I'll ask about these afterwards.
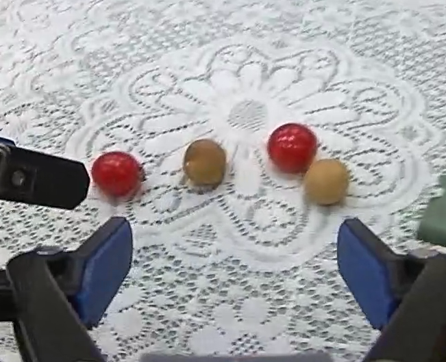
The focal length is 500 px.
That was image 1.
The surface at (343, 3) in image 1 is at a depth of 50.3 centimeters.
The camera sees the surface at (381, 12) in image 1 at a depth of 48.1 centimeters.
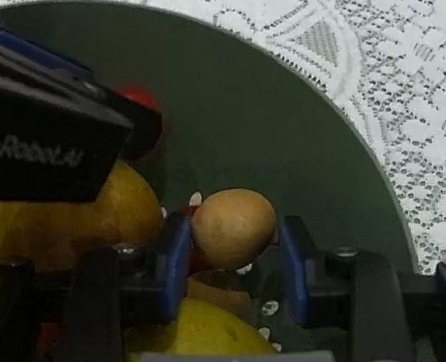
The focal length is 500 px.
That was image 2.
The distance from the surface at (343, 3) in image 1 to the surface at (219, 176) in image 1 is 29.6 centimeters.
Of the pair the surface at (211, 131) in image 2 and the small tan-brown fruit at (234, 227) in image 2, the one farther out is the surface at (211, 131) in image 2.
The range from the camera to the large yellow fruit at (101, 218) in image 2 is 14.5 centimeters.
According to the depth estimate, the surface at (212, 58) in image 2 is 17.5 centimeters from the camera.
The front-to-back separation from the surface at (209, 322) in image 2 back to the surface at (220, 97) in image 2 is 4.2 centimeters.
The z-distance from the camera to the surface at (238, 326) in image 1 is 23.9 centimeters.
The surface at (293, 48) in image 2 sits 28.9 centimeters from the camera.
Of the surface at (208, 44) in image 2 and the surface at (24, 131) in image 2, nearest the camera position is the surface at (24, 131) in image 2.
